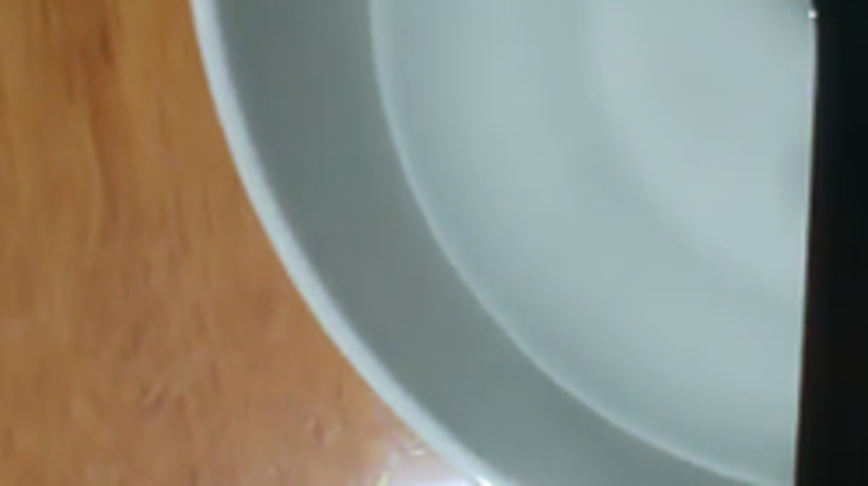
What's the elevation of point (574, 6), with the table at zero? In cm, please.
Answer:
1.9
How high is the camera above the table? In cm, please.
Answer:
26.3
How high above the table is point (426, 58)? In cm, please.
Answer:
3.0
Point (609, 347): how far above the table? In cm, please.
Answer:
2.8
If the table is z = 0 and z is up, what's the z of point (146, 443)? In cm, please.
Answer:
0.0
